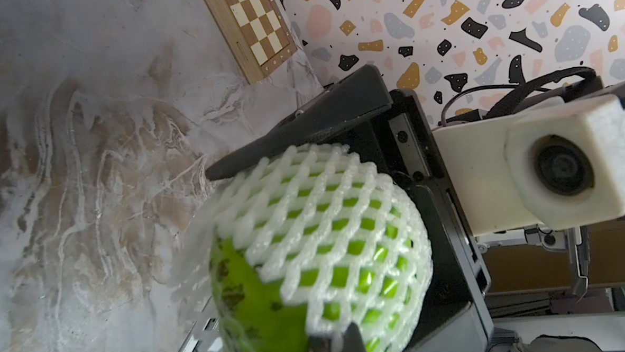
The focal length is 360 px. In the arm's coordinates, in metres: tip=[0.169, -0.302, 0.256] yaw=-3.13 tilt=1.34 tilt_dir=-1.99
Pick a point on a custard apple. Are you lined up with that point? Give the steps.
Custard apple: pixel (262, 318)
Going straight down, the gripper lands at: (243, 349)
Offset right in the image ≈ -0.012 m, after correcting for the viewing angle (in raw pixels, the point is right of the landing spot)
Offset up in the image ≈ 0.005 m
Image right, in the arm's axes = (cos(yaw), sin(yaw)) = (cos(-3.13), sin(-3.13)) = (-1.000, -0.012)
Image up, in the arm's axes = (-sin(yaw), cos(yaw)) = (0.012, -1.000)
Move = offset right · image right + offset up · image up = -0.012 · (-1.000, -0.012) + 0.005 · (0.012, -1.000) = (0.012, -0.005) m
Target = tip + move = (0.169, -0.302) + (0.012, -0.005) = (0.181, -0.307) m
Distance to move = √(0.012² + (-0.005)²) = 0.013 m
Lined up (within 0.02 m)? 0.013 < 0.02, so yes
